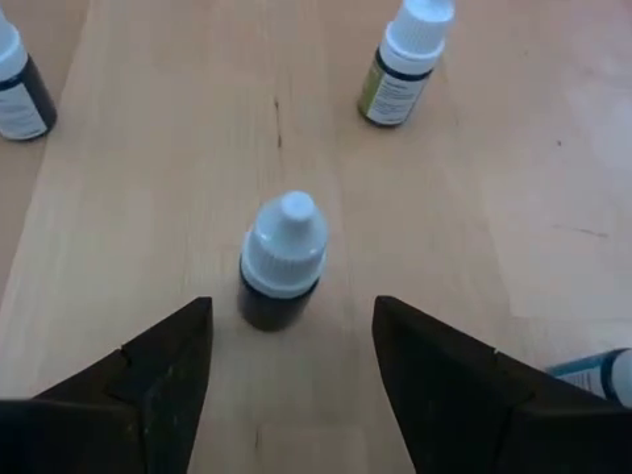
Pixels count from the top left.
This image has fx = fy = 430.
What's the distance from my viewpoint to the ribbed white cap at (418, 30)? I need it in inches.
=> About 4.7 inches from the camera.
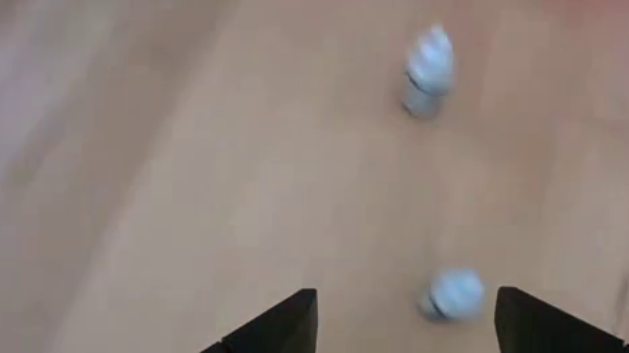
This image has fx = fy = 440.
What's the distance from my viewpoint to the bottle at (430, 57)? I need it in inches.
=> About 7.6 inches from the camera.
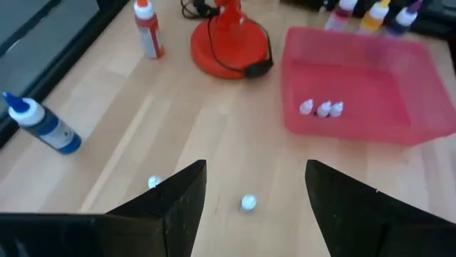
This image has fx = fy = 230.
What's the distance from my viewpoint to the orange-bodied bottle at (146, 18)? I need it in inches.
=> About 14.0 inches from the camera.
